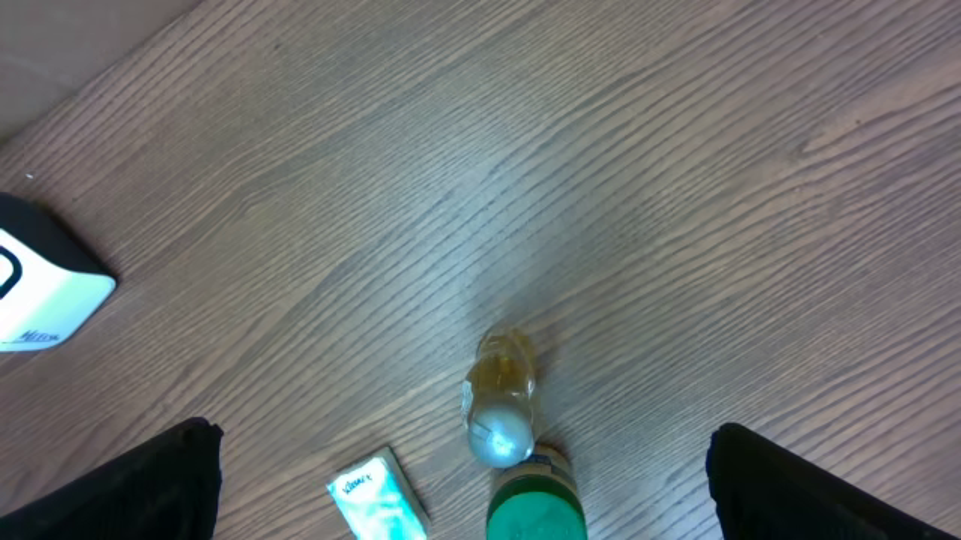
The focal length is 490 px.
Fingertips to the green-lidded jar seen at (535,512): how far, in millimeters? About 248 millimeters.
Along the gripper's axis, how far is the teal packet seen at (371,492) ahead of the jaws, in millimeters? Close to 198 millimeters.
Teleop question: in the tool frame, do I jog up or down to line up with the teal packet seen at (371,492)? The gripper should go down.
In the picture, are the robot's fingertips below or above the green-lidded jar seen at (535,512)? In the picture, the robot's fingertips are above the green-lidded jar seen at (535,512).
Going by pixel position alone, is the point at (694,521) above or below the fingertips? In the photo, the point at (694,521) is below the fingertips.
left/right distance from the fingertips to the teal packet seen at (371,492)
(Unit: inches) Around 3.3 inches to the left.
